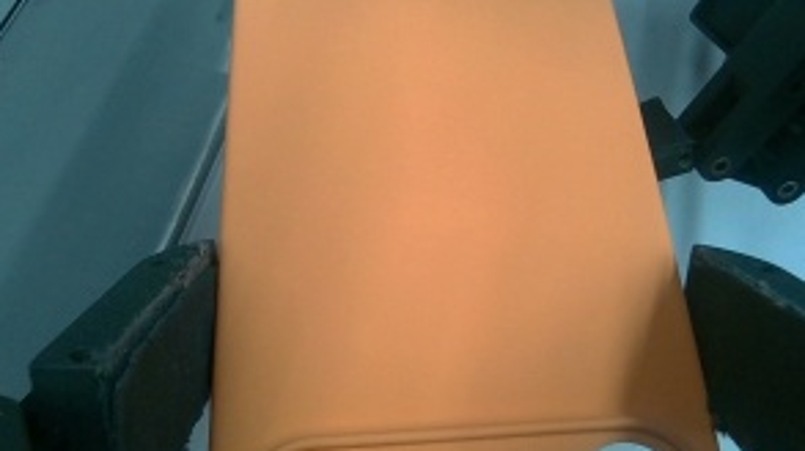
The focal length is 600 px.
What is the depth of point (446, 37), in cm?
10.1
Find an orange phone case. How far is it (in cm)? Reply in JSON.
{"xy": [457, 336], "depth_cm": 8.2}
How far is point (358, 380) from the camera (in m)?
0.079
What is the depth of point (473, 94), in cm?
9.6
